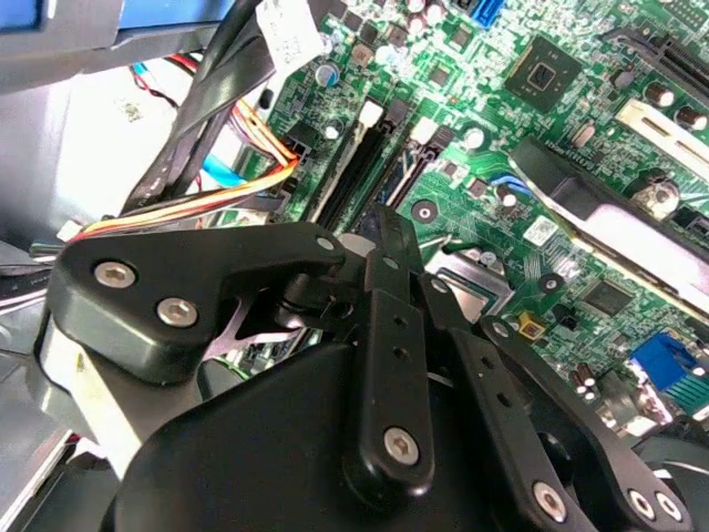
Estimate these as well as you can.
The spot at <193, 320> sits 3 inches from the camera.
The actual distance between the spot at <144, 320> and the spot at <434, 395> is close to 2 inches.
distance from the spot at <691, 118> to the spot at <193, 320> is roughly 8 inches
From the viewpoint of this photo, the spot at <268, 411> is 3 inches away.
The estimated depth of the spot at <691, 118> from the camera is 7 inches.
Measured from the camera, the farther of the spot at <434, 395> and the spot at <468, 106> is the spot at <468, 106>.
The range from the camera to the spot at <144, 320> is 3 inches.
